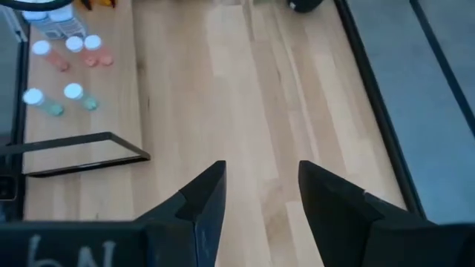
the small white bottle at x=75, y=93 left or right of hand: left
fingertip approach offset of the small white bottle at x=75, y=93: 28.2 centimetres
